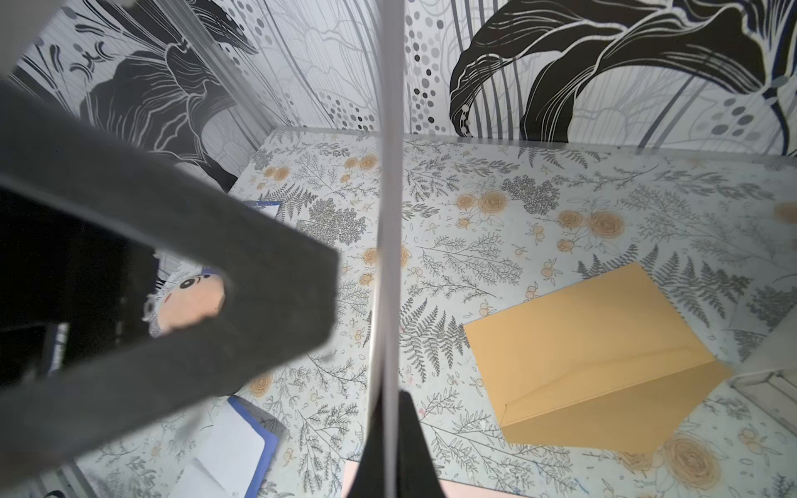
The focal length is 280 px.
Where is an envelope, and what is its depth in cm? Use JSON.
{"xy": [599, 369], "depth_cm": 30.1}
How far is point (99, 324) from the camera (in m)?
0.085
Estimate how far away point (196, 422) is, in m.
0.421
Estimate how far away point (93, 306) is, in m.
0.085
